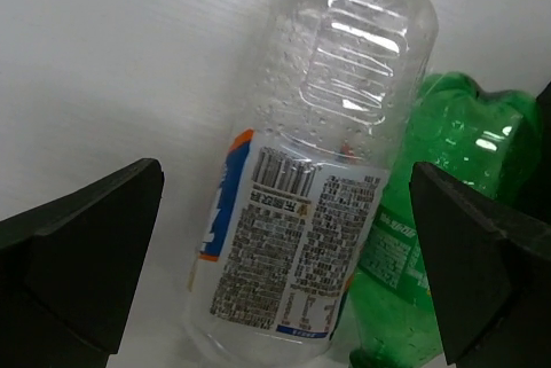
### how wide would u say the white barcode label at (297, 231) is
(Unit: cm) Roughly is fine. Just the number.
5

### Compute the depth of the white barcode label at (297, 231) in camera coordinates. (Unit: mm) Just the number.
160

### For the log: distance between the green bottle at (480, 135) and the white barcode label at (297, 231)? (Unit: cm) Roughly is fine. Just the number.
8

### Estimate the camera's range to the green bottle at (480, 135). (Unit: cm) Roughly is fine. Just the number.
18

